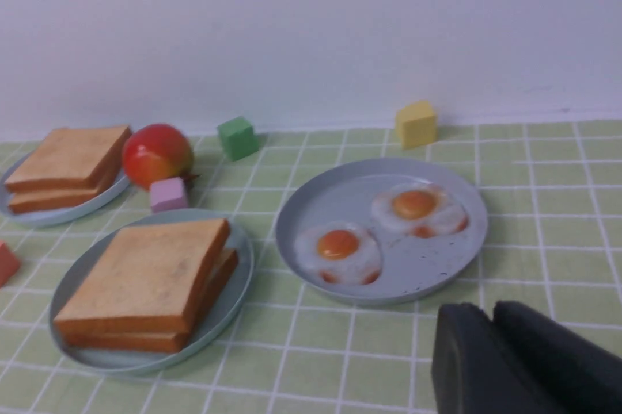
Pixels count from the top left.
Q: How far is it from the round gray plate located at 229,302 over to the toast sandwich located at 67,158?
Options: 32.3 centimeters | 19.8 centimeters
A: 32.3 centimeters
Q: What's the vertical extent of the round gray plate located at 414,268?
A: 1.9 centimeters.
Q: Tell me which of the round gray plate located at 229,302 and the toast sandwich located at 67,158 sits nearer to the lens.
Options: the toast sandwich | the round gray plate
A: the round gray plate
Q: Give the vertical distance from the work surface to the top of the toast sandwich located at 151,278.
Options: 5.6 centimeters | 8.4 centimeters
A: 5.6 centimeters
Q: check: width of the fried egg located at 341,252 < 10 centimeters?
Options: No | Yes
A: Yes
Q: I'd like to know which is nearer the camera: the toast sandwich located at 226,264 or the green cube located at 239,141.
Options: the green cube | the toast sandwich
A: the toast sandwich
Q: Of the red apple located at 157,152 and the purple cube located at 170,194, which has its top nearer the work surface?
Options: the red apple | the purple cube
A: the purple cube
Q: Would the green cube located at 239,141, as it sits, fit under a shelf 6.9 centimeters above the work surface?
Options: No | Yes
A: Yes
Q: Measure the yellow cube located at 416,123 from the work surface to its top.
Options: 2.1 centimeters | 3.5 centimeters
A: 3.5 centimeters
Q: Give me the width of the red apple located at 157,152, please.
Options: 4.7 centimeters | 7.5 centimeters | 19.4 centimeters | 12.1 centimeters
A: 7.5 centimeters
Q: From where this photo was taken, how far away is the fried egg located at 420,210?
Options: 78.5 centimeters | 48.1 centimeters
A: 48.1 centimeters
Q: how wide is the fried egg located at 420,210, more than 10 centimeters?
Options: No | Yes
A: No
